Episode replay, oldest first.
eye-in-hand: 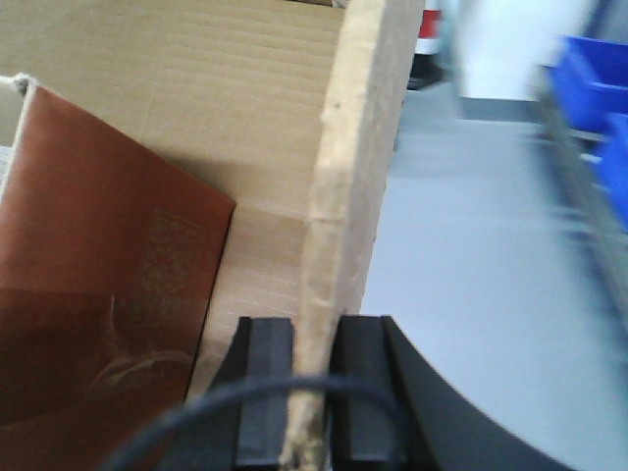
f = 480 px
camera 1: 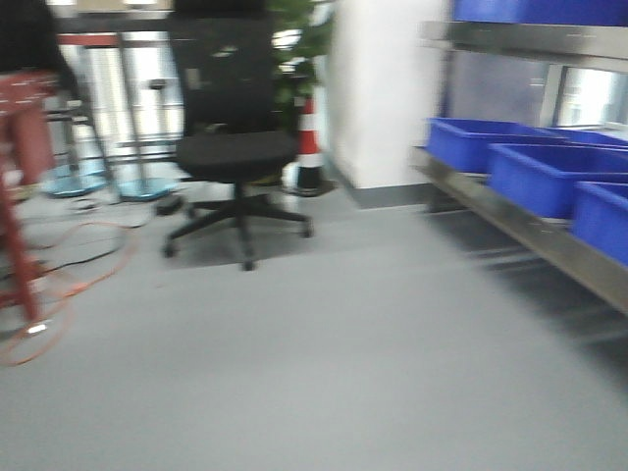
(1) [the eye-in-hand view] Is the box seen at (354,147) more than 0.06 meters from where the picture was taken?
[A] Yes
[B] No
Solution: A
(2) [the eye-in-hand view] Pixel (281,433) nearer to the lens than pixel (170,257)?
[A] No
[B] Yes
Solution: B
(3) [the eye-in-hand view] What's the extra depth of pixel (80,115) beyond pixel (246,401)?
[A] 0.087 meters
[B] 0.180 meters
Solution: A
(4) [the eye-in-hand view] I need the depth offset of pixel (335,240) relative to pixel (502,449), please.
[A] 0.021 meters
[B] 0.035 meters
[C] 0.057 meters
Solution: A
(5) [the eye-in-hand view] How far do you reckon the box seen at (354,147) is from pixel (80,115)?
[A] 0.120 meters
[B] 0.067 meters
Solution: A
